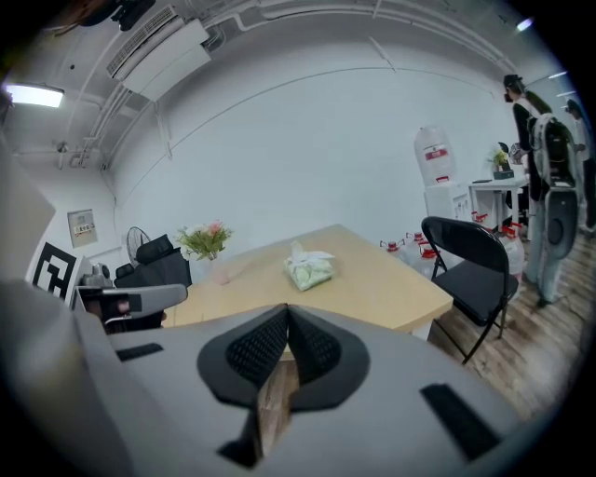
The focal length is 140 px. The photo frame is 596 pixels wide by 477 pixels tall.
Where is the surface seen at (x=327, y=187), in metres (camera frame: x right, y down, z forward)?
(0.268, -0.385, 1.030)

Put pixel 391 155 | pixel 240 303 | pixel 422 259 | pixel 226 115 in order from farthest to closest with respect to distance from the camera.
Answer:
pixel 226 115 → pixel 391 155 → pixel 422 259 → pixel 240 303

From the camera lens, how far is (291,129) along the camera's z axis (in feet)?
3.18

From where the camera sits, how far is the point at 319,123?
0.93 m

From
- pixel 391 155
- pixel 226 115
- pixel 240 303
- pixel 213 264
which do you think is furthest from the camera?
pixel 226 115

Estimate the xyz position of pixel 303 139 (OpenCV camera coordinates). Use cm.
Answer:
(8.4, -77.7, 97.5)

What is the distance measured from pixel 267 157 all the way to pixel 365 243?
97.8 centimetres

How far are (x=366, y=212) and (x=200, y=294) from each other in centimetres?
119.9

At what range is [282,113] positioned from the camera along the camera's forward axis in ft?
3.10

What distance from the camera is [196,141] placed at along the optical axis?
1.07 m

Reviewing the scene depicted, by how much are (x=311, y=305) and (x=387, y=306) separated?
156 millimetres

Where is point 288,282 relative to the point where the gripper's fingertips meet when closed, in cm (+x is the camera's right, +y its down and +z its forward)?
(-0.7, 9.0, 32.8)

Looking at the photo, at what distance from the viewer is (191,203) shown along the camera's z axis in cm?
120.5

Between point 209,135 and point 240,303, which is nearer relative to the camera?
point 240,303

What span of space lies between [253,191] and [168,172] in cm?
112.3

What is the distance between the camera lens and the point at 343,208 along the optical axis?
3.431 ft

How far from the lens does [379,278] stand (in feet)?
0.96

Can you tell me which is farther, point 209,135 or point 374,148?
point 209,135

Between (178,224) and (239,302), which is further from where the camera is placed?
(178,224)

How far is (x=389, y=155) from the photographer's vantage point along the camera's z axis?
2.973ft

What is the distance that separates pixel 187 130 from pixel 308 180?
141.0cm

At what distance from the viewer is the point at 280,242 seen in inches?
42.48

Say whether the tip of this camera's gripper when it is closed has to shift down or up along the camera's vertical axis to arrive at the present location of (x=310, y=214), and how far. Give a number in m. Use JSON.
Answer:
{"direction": "up", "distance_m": 0.234}

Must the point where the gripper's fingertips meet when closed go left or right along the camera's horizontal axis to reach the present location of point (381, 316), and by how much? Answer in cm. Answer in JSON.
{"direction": "right", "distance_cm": 15.6}

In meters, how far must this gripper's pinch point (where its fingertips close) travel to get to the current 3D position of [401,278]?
0.29

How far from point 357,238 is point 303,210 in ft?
1.85

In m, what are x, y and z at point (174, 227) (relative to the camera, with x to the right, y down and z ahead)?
(-1.306, -0.111, 1.290)
